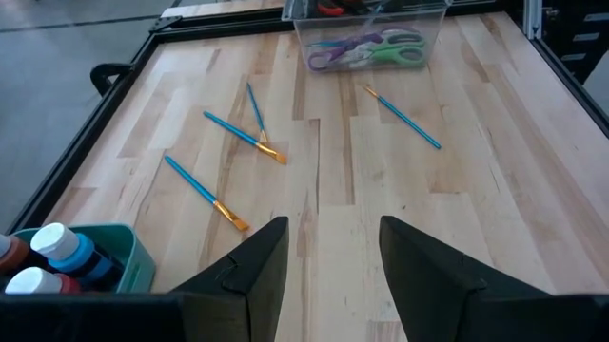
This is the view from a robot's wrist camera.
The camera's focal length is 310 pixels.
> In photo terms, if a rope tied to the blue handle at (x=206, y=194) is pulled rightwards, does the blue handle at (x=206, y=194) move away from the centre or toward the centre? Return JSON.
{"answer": "toward the centre"}
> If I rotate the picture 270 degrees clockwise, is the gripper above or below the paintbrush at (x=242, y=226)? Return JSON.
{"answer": "above"}
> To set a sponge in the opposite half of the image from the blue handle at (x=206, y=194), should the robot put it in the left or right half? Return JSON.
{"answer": "right"}
